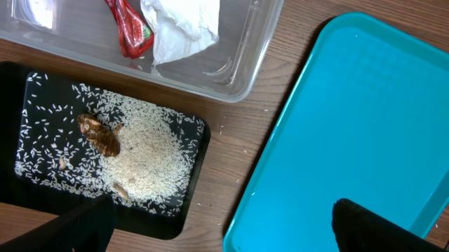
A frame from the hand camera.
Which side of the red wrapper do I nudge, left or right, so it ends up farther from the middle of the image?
Right.
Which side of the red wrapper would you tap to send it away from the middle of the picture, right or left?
Right.
